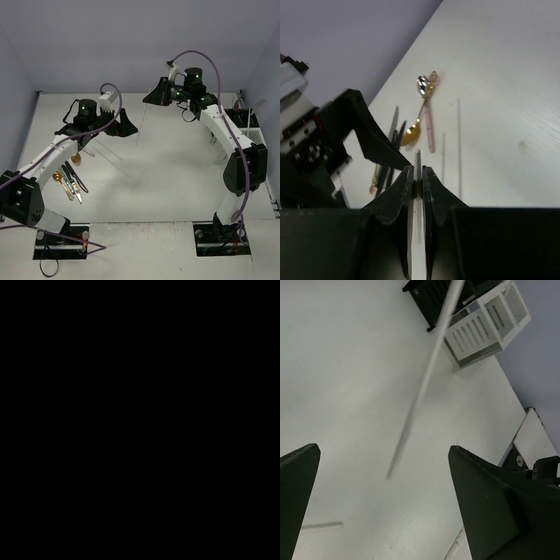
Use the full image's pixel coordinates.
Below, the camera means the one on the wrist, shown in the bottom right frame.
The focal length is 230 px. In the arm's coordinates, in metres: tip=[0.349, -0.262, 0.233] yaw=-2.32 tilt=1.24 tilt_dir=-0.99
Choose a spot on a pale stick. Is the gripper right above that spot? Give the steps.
Pale stick: at (426, 385)
Spot straight below the gripper: (303, 470)
Offset right in the image ≈ 0.222 m
Offset up in the image ≈ 0.184 m
Image right, in the arm's axes = (cos(yaw), sin(yaw)) = (cos(-2.32), sin(-2.32)) = (-0.681, -0.732)
Image up, in the arm's axes = (-sin(yaw), cos(yaw)) = (0.732, -0.681)
Move = offset right · image right + offset up · image up = 0.222 · (-0.681, -0.732) + 0.184 · (0.732, -0.681) = (-0.016, -0.288) m
Goal = tip + move = (0.349, -0.262) + (-0.016, -0.288) = (0.333, -0.550) m
Distance to move = √((-0.016)² + (-0.288)²) = 0.288 m
Lined up (within 0.02 m)? 0.288 ≥ 0.02, so no
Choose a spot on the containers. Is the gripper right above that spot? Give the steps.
Containers: at (482, 330)
Spot straight below the gripper: (303, 470)
Offset right in the image ≈ 0.273 m
Offset up in the image ≈ 0.270 m
Image right, in the arm's axes = (cos(yaw), sin(yaw)) = (cos(-2.32), sin(-2.32)) = (-0.681, -0.732)
Image up, in the arm's axes = (-sin(yaw), cos(yaw)) = (0.732, -0.681)
Move = offset right · image right + offset up · image up = 0.273 · (-0.681, -0.732) + 0.270 · (0.732, -0.681) = (0.012, -0.384) m
Goal = tip + move = (0.349, -0.262) + (0.012, -0.384) = (0.361, -0.646) m
Distance to move = √(0.012² + (-0.384)²) = 0.384 m
Lined up (within 0.02 m)? 0.384 ≥ 0.02, so no
